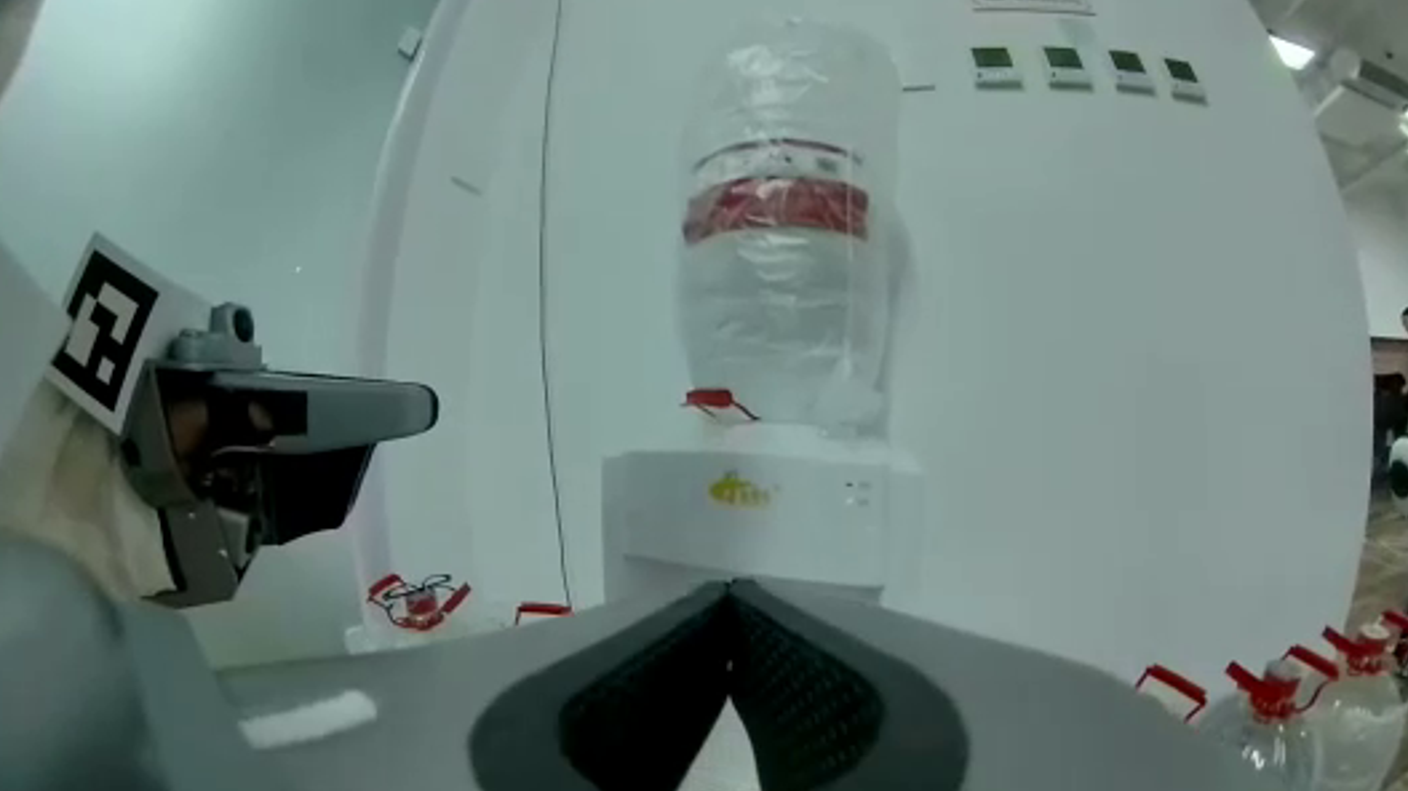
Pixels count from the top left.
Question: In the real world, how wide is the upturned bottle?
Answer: About 23.3 cm.

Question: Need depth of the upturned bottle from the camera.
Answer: About 38.5 cm.

